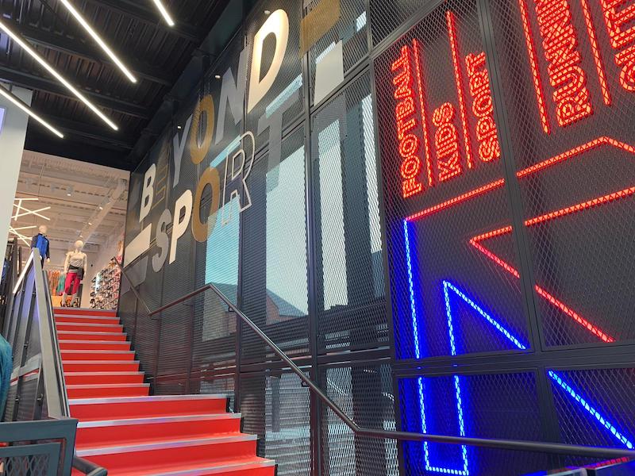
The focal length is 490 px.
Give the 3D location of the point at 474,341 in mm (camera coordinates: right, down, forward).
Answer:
(834, 551, 2617)

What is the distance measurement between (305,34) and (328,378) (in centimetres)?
317

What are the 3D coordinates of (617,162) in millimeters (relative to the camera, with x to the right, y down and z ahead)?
(1317, -332, 2156)

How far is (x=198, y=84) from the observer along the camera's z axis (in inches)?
299

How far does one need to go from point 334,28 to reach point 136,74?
4.54m

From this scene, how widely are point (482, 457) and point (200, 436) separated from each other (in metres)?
2.53

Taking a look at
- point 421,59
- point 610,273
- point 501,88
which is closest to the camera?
point 610,273

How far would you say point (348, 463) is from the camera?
3.26m

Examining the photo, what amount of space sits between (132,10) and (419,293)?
567cm

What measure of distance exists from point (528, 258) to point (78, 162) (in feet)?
30.5

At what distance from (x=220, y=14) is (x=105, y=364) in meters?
4.86

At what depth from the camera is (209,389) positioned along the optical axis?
5250 millimetres

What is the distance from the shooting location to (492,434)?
8.05 ft

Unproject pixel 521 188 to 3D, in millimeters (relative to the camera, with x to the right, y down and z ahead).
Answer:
(1044, -254, 2521)

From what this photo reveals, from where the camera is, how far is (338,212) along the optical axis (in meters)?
3.82

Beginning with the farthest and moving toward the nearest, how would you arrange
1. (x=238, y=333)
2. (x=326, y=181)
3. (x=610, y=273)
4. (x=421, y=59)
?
(x=238, y=333) > (x=326, y=181) > (x=421, y=59) > (x=610, y=273)

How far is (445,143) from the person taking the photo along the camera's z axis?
9.47 feet

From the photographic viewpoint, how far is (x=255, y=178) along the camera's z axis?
5.18 meters

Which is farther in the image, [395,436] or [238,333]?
[238,333]

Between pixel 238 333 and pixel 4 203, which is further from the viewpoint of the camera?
pixel 4 203

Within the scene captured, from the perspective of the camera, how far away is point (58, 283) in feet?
40.3

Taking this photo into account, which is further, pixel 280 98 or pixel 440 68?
pixel 280 98

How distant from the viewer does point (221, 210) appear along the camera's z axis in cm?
583
